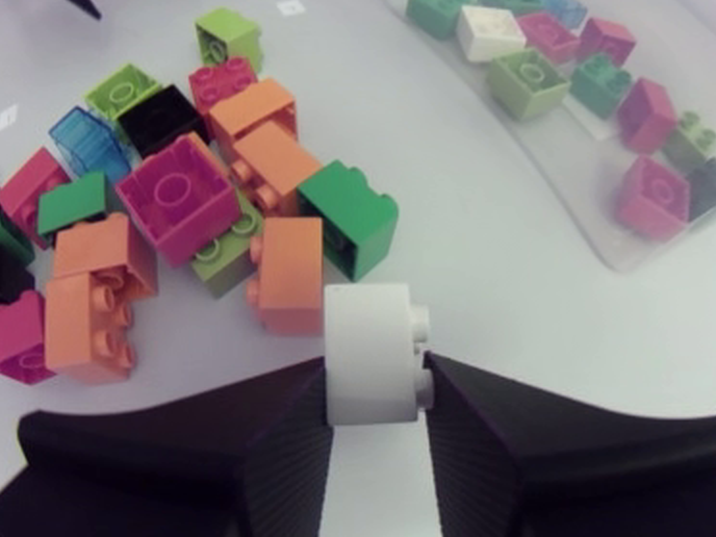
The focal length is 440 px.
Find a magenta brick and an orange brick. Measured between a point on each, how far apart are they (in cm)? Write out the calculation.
Magenta brick: at (655, 191), depth ≈ 14.1 cm
Orange brick: at (285, 253), depth ≈ 13.5 cm
Difference in the image plane ≈ 13.4 cm
Depth difference = 14.1 - 13.5 = 0.6 cm
Total distance = √(difference in the image plane² + depth difference²) = √(13.4² + 0.6²) = 13.4 cm
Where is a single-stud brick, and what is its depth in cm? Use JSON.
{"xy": [435, 0], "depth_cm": 21.1}
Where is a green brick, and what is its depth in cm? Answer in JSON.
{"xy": [530, 87], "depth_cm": 18.2}
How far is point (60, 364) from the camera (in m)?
0.11
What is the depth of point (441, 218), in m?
0.18
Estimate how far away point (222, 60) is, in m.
0.20
